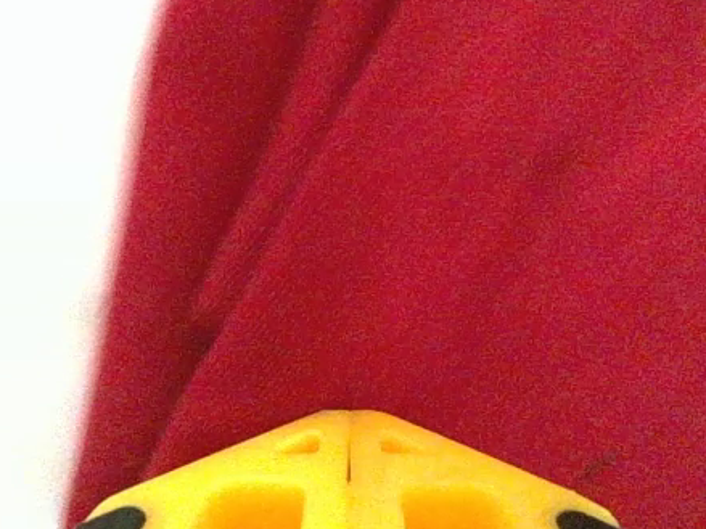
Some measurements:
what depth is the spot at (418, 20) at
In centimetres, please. 9 cm
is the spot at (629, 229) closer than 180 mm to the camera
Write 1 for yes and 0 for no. 1
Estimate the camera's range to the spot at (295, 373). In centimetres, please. 9 cm
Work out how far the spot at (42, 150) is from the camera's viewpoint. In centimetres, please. 8 cm
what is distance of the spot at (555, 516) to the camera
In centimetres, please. 6 cm
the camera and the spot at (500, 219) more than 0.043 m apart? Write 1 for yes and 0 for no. 1
